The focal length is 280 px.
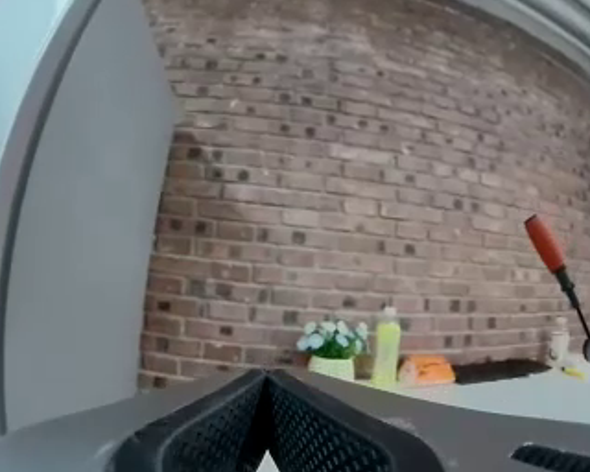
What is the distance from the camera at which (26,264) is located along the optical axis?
22.8 cm

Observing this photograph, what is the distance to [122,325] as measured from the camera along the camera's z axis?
20.51 inches

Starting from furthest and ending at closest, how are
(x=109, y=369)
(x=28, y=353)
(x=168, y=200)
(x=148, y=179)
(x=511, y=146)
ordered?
1. (x=511, y=146)
2. (x=168, y=200)
3. (x=148, y=179)
4. (x=109, y=369)
5. (x=28, y=353)

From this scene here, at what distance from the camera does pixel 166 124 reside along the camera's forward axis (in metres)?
0.670

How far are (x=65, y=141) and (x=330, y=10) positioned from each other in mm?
1169

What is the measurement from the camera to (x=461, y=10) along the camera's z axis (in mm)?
1128

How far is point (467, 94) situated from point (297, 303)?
1.083 metres

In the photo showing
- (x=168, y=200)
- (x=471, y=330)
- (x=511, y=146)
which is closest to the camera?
(x=168, y=200)

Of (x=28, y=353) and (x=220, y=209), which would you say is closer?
(x=28, y=353)

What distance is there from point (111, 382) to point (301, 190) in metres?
0.703

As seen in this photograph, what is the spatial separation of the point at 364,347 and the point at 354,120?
0.715 m

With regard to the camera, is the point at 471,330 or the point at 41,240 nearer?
the point at 41,240

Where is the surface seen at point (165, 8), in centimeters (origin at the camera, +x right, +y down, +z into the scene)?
(-50.3, -93.5, 86.5)

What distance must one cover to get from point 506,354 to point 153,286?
1.235 metres

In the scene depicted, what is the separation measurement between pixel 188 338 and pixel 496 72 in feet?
5.546

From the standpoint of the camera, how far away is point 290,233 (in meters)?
0.812

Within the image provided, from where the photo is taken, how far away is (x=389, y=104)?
938 millimetres

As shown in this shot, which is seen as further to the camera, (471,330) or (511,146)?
(511,146)

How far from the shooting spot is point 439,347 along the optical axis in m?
0.839

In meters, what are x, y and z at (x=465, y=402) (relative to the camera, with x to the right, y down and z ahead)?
(0.435, 0.413, 0.591)

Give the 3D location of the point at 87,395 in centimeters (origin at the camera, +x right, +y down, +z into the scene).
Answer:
(-35.2, 28.2, 36.6)

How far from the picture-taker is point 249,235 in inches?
31.18

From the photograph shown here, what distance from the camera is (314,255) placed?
0.815 m
